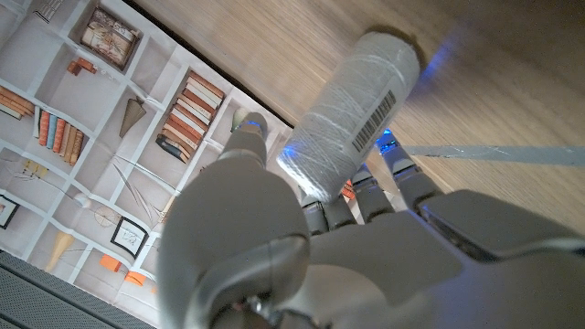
So how far away from us is the surface at [414, 21] in this picture? Measure in cm. -> ~10.8 cm
For the surface at [433, 129] and the surface at [260, 88], whose distance to the camera is larger? -> the surface at [260, 88]
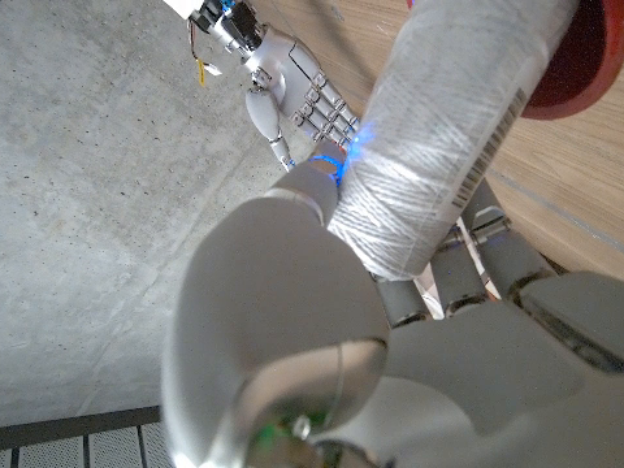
So how far away from us is the surface at [141, 155] in this picture? Measure in cm. -> ~85.1 cm
For the surface at [174, 273] and the surface at [553, 213], whose distance to the camera is larger? -> the surface at [174, 273]
